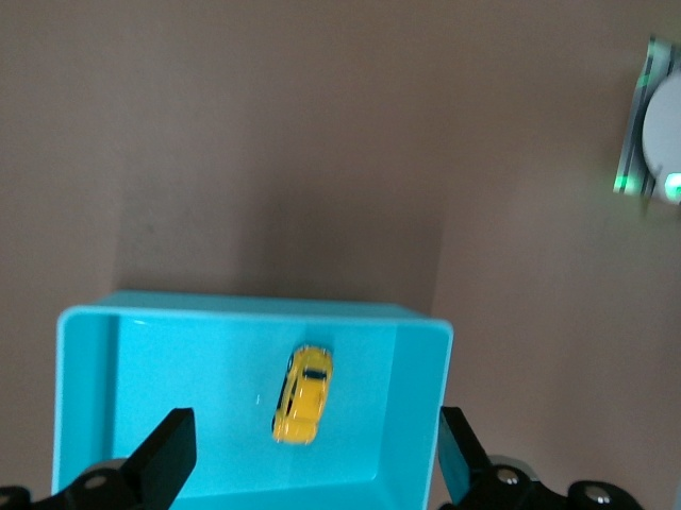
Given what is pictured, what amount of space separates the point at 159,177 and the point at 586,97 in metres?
0.508

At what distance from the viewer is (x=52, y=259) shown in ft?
1.214

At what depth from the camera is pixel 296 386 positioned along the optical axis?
0.411 metres

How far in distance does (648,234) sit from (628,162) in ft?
0.360

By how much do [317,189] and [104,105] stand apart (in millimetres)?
207

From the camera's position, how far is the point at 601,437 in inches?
23.68

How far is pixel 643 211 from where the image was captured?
1.847 ft

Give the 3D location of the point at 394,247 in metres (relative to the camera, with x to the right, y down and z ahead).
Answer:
(0.056, -0.014, 0.463)

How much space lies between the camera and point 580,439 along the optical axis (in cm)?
59.0

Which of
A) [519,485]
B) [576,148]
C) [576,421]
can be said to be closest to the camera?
[519,485]

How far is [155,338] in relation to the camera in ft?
1.323

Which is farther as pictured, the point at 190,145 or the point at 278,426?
the point at 278,426

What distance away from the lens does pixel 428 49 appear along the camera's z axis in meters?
0.442

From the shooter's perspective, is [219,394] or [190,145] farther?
[219,394]

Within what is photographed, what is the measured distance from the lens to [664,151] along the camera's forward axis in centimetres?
51.9

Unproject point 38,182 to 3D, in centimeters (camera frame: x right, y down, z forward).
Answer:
(-26.8, -6.8, 35.9)

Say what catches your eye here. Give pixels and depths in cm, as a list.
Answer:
- bin (255, 310): 34.3 cm
- car (302, 393): 40.8 cm

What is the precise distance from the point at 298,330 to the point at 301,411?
82 millimetres
